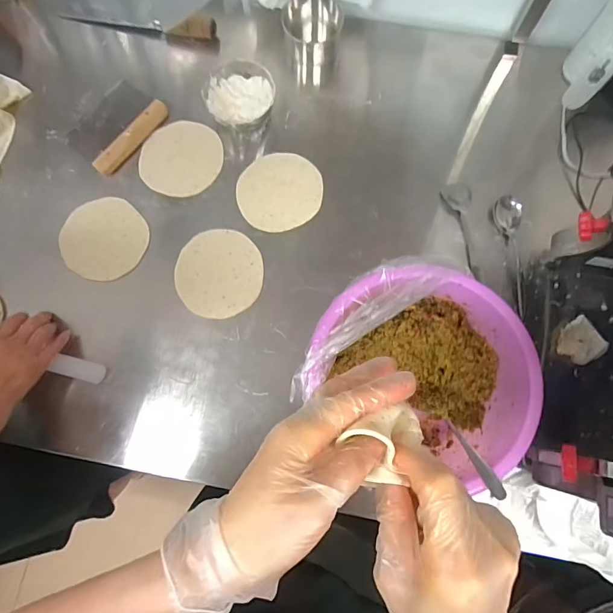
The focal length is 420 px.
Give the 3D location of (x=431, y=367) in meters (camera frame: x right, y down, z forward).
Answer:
(0.172, 0.085, 0.579)

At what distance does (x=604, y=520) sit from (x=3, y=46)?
1.14 metres

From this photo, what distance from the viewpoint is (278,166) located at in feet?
2.16

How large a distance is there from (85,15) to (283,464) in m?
1.00

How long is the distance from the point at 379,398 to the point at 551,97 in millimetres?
742

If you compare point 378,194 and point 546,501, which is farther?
point 378,194

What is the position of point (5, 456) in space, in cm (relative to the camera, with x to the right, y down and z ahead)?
(-45.5, 22.7, 63.3)

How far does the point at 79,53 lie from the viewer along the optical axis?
882 mm

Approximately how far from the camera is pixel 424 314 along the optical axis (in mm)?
549

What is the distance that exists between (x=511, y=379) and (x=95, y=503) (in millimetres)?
841

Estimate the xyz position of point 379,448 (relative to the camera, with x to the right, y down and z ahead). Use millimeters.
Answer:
(42, 83, 243)

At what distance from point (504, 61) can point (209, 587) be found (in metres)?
0.89

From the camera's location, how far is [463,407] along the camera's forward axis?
571 mm

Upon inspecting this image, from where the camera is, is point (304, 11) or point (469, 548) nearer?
point (469, 548)

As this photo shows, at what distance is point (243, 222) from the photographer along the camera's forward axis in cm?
65.1

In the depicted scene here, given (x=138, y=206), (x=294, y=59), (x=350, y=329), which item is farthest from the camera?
(x=294, y=59)

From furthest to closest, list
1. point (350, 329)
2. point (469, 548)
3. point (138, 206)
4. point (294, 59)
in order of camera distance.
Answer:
1. point (294, 59)
2. point (138, 206)
3. point (350, 329)
4. point (469, 548)

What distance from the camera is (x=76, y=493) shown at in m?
0.81

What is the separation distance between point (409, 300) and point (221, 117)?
40.6 cm

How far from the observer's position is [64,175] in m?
0.67

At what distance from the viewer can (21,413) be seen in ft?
1.77

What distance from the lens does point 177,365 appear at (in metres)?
0.60

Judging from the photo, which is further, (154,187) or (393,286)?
(154,187)
